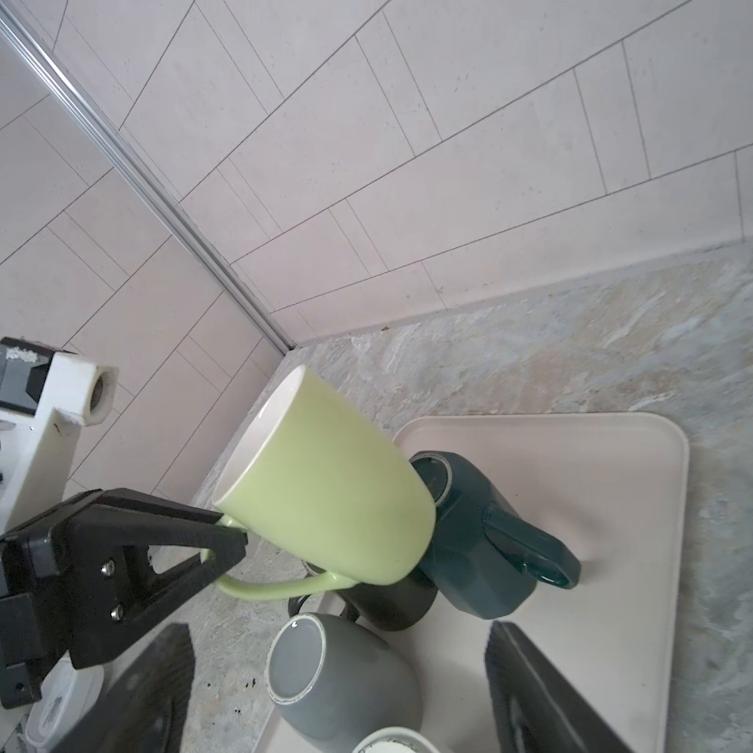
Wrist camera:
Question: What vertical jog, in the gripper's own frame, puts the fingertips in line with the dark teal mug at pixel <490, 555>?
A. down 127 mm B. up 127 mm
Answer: A.

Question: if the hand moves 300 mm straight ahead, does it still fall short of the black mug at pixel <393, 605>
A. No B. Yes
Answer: A.

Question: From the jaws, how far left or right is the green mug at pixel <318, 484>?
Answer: left 11 mm

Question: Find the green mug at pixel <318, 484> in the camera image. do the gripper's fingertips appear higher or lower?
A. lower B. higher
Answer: A.

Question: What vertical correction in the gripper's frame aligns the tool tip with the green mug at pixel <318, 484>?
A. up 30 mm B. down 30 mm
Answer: B.

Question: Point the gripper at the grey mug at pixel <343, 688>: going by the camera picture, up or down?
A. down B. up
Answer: A.

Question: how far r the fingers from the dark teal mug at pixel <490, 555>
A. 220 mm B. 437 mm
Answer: A.

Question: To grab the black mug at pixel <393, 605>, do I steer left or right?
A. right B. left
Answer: A.

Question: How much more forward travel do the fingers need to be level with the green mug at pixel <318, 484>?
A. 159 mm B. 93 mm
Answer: B.

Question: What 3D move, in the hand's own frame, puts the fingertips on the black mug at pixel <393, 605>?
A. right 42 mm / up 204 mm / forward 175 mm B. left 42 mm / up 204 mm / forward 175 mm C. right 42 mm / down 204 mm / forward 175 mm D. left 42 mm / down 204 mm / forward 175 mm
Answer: C.

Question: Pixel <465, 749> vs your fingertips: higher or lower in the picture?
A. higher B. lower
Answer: B.

